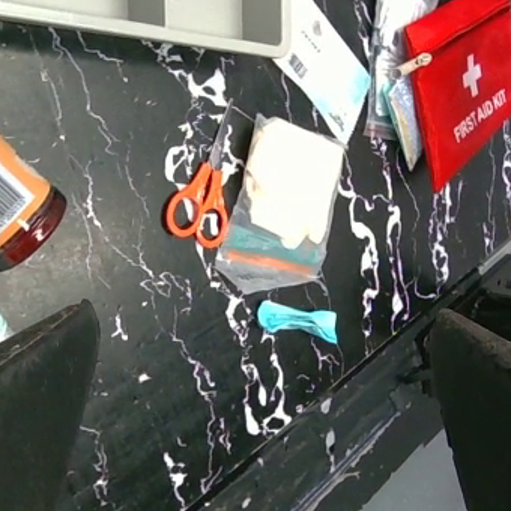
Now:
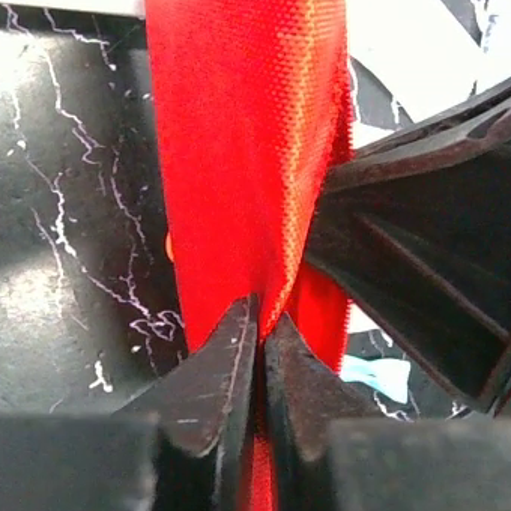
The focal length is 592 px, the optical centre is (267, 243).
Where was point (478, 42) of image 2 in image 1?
[367, 67]
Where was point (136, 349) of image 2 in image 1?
[144, 304]
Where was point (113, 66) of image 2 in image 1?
[125, 79]
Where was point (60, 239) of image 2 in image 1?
[90, 214]
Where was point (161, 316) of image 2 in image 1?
[161, 276]
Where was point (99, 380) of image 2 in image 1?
[118, 331]
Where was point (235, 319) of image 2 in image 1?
moved
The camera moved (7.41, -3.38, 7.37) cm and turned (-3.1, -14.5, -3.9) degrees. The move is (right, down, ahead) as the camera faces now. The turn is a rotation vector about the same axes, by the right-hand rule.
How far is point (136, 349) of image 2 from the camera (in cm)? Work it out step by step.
In image 1: (144, 304)
Lens distortion: small
With the camera's turn undone = (144, 304) rotated by (3.1, 14.5, 3.9) degrees = (293, 267)
Shift in x = 293 - 136 = 157 px
Pixels from centre = 293 - 267 = 26 px
Depth = (focal length * move right - pixels from centre * move ahead) / shift = (592 * 7.41 - 26 * 7.37) / 157 = (4386.72 - 191.62) / 157 = 4195.1 / 157 = 26.7 cm
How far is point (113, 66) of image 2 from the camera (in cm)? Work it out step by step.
In image 1: (125, 79)
Lens distortion: small
With the camera's turn undone = (125, 79) rotated by (3.1, 14.5, 3.9) degrees = (289, 44)
Shift in x = 289 - 113 = 176 px
Pixels from centre = 289 - 267 = 22 px
Depth = (focal length * move right - pixels from centre * move ahead) / shift = (592 * 7.41 - 22 * 7.37) / 176 = (4386.72 - 162.14) / 176 = 4224.58 / 176 = 24.0 cm
